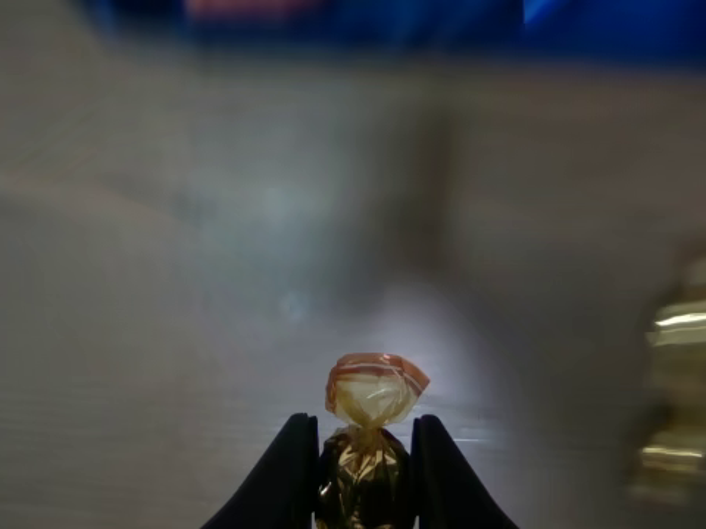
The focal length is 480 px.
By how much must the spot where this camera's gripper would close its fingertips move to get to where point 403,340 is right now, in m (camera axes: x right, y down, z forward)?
(0.014, -0.001, 0.091)

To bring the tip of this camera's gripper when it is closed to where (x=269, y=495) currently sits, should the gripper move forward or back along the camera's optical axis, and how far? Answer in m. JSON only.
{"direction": "back", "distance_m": 0.039}

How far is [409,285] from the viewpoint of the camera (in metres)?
0.187

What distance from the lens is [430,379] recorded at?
191mm

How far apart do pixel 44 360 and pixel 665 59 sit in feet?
0.878

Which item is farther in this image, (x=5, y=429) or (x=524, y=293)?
(x=5, y=429)

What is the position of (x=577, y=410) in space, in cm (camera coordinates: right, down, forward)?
(9.1, 5.9, 18.8)

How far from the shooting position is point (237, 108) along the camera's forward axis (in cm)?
18.2

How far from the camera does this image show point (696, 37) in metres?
0.160

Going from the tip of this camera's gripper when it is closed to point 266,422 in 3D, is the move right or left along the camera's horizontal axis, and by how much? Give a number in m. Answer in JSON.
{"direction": "left", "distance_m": 0.042}

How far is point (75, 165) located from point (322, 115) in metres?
0.098

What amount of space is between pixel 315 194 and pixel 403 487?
0.435 ft

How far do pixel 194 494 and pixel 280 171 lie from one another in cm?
14.2

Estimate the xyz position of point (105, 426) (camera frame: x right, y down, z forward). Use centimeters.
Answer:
(-10.4, 6.9, 20.8)

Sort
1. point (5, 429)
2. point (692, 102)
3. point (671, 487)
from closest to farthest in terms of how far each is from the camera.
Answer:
1. point (692, 102)
2. point (671, 487)
3. point (5, 429)

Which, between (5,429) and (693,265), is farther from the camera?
(5,429)

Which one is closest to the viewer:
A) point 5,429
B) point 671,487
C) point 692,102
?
point 692,102

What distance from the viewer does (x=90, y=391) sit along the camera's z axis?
0.206m

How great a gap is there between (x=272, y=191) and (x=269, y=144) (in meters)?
0.017

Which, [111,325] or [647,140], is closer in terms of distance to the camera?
[647,140]

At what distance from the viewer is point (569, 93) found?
170 mm

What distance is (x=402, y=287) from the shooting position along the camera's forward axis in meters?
0.187

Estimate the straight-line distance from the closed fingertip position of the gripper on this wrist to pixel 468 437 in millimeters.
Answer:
111

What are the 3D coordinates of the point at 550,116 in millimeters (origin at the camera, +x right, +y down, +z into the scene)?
(72, -54, 172)

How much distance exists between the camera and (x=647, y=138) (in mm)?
170

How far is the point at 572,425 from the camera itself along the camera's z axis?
0.620ft

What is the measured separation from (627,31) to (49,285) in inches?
9.39
